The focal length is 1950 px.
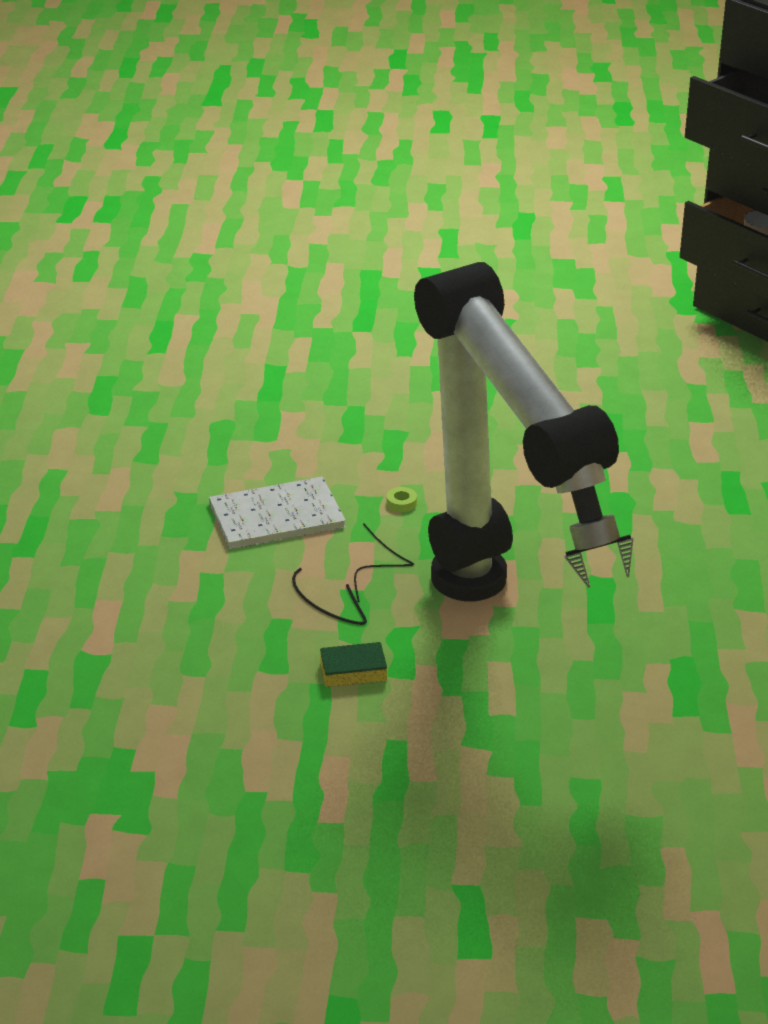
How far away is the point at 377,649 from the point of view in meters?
3.487

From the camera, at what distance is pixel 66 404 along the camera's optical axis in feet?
13.829

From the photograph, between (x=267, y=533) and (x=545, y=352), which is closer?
(x=267, y=533)

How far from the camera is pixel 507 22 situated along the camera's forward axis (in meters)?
6.013

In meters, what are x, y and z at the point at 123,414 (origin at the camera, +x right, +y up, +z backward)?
(-0.558, 0.209, -4.183)

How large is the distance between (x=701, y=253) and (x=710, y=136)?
294mm

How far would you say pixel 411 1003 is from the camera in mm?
2874

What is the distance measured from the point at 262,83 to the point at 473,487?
8.020 feet

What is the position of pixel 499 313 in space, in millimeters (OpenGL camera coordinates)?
(202, 347, -3414)

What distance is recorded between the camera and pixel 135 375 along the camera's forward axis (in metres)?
4.313

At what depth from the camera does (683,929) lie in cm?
299.3

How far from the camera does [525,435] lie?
325.1 centimetres

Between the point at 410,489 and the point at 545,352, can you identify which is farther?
the point at 545,352

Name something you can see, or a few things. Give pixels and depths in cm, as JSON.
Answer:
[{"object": "book", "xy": [276, 512], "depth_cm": 385.8}]

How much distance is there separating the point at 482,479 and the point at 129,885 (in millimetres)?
997

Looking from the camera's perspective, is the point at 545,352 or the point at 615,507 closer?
the point at 615,507

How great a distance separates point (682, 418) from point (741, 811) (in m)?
1.194

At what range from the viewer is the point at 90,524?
3.854 metres
